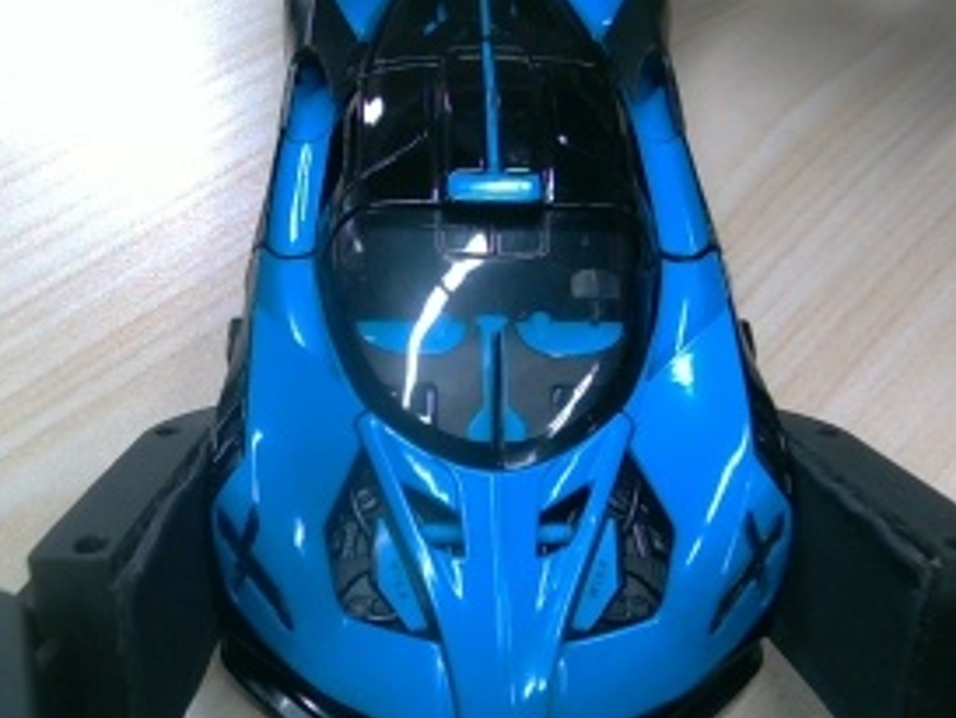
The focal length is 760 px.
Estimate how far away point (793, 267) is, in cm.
13.2
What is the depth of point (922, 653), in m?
0.062
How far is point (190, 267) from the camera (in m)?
0.132
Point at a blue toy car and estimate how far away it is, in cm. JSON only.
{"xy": [499, 481], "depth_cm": 7.9}
